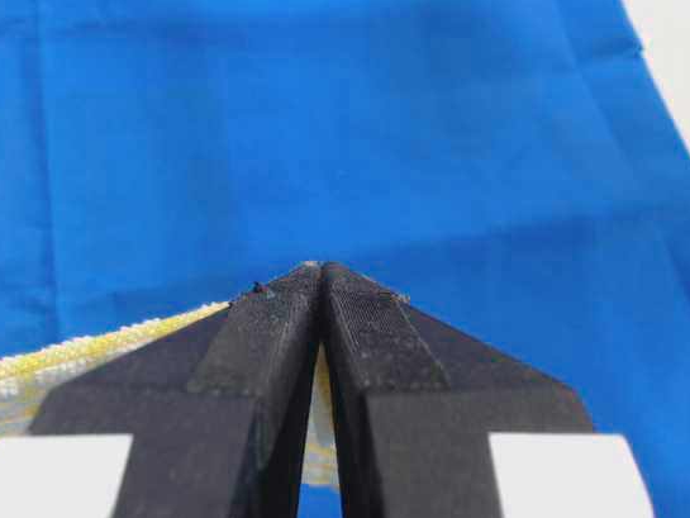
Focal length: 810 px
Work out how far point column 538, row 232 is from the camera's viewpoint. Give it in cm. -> 37 cm.
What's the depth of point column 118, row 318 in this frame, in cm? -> 34 cm.
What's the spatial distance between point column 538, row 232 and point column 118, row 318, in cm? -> 19 cm.
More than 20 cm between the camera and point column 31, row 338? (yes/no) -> Yes.
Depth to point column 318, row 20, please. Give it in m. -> 0.42 m.
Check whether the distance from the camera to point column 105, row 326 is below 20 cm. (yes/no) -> No.
